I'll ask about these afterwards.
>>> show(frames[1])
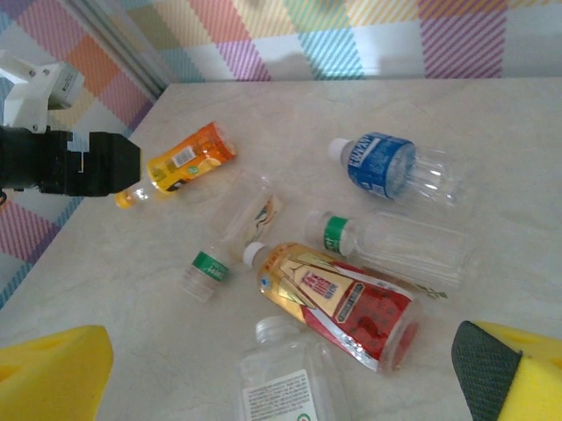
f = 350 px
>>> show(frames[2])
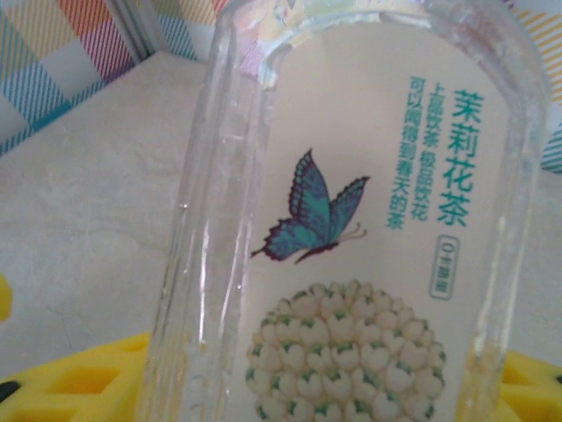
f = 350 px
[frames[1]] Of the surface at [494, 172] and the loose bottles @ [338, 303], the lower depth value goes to the loose bottles @ [338, 303].
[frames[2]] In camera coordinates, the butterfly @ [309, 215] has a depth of 61mm.
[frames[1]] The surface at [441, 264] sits 273mm from the camera.
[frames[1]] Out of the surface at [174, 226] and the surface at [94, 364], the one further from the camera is the surface at [174, 226].
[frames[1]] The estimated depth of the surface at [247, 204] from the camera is 407mm.
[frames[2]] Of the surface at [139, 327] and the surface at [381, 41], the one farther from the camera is the surface at [139, 327].
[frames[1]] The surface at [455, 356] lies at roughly 93mm from the camera.
